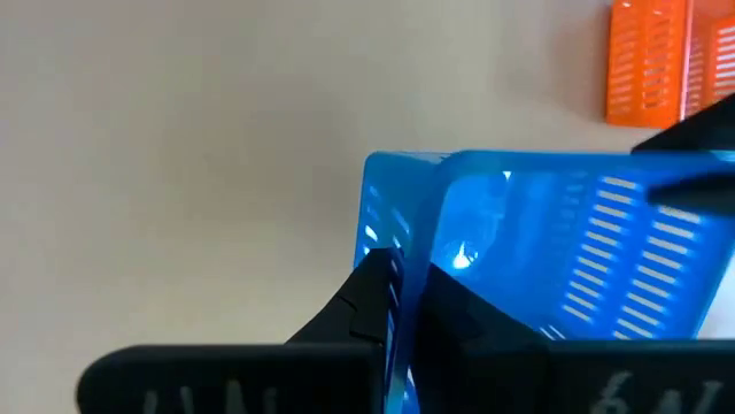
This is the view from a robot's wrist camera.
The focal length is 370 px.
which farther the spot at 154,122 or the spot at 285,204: The spot at 285,204.
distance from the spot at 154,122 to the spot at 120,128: 1.4 cm.
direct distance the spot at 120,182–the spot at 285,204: 7.5 cm.
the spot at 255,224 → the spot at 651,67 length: 26.0 cm.
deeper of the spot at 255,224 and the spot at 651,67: The spot at 651,67.
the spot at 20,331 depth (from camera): 15.8 cm.
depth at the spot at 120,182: 16.6 cm.
